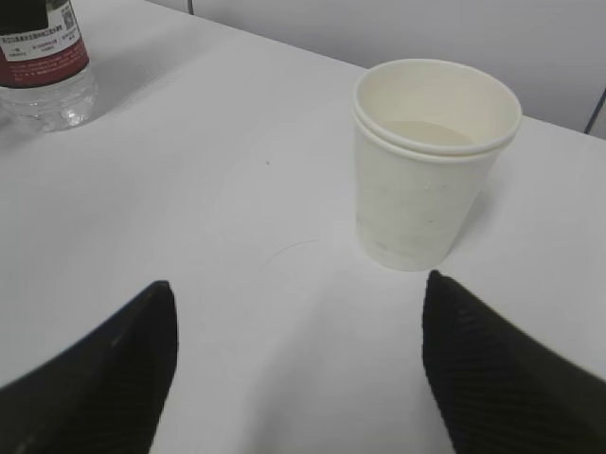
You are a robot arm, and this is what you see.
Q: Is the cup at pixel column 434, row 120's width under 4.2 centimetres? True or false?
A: False.
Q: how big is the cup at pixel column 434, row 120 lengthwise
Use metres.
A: It's 0.104 metres long.
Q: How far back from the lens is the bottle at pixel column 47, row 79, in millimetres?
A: Looks like 309 millimetres.
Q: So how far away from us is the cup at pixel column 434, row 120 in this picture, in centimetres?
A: 24.6 centimetres, roughly.
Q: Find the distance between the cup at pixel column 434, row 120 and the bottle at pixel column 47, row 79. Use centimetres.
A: About 24.9 centimetres.
